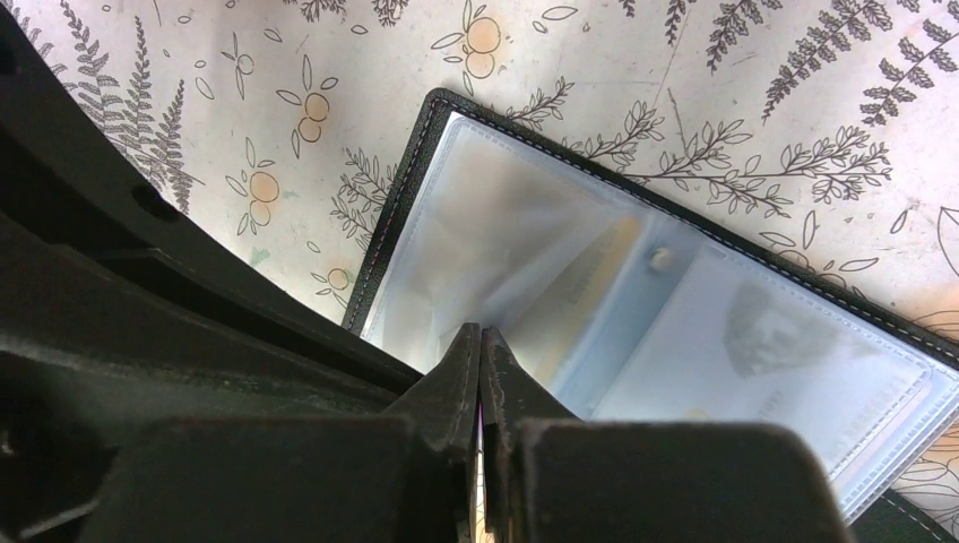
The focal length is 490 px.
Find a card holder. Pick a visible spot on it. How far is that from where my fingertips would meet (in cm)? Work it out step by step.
Where the fingertips would meet: at (481, 337), depth ≈ 14.9 cm
Card holder: at (661, 321), depth ≈ 13.6 cm
Ahead = object depth − fingertip depth = 13.6 − 14.9 = -1.3 cm
Right of the fingertips ≈ 5.0 cm
Down from the fingertips ≈ -0.6 cm
Straight-line distance = √(ahead² + right² + down²) = √((-1.3)² + 5.0² + (-0.6)²) = 5.2 cm
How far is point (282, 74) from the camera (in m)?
0.162
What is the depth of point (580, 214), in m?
0.140
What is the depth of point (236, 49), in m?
0.166
